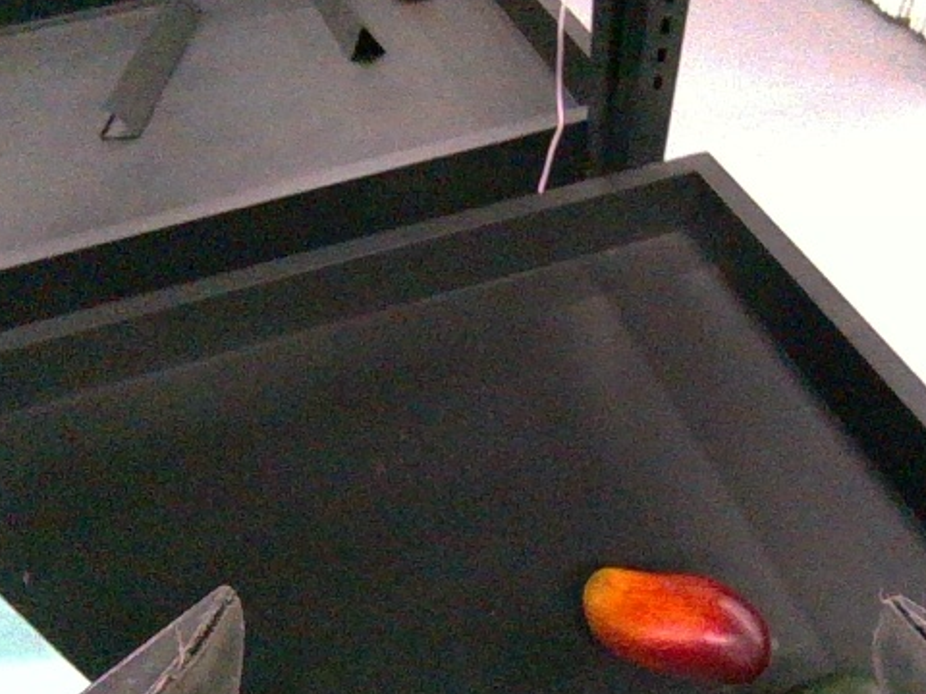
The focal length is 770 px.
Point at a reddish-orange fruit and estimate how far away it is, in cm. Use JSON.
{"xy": [676, 623], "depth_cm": 48.7}
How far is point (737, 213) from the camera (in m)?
0.701
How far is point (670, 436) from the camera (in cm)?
63.1
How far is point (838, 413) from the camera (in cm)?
62.9
